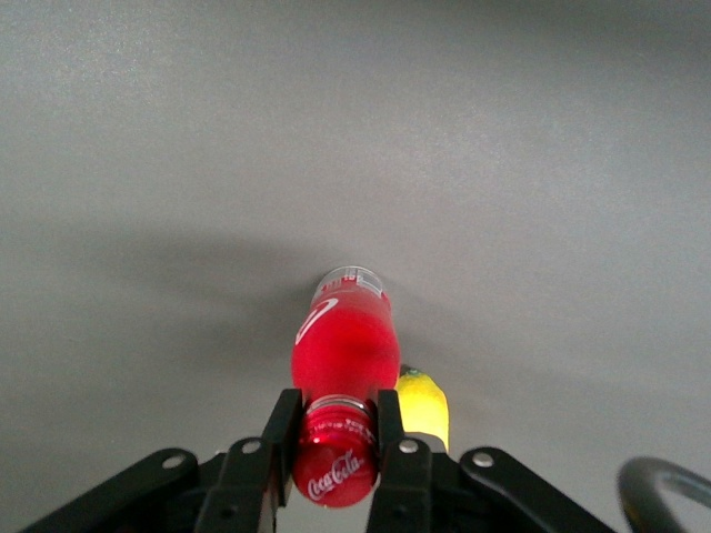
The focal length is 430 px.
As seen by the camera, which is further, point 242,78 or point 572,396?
point 572,396

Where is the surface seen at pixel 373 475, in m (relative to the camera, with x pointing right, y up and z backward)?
(0.004, -0.060, -0.123)

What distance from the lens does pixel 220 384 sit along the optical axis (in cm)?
30.6

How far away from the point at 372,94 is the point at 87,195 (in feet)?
0.644

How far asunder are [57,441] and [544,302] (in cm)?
36.8

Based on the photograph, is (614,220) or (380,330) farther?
(614,220)

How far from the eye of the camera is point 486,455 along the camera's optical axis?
0.103 meters

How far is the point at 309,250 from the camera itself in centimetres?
28.6

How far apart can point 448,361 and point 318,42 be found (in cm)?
22.7

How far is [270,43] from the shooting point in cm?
26.0

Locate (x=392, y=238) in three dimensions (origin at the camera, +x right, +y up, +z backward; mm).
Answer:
(21, 19, -285)

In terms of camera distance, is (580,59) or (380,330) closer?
(380,330)

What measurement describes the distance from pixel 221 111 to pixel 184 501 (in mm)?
233

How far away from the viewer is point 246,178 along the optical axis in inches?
10.87

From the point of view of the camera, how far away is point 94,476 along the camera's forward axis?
321mm

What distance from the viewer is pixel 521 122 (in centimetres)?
27.1

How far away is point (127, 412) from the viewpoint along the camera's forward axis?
12.21 inches

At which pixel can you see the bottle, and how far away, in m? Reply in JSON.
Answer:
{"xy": [344, 344], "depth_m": 0.172}
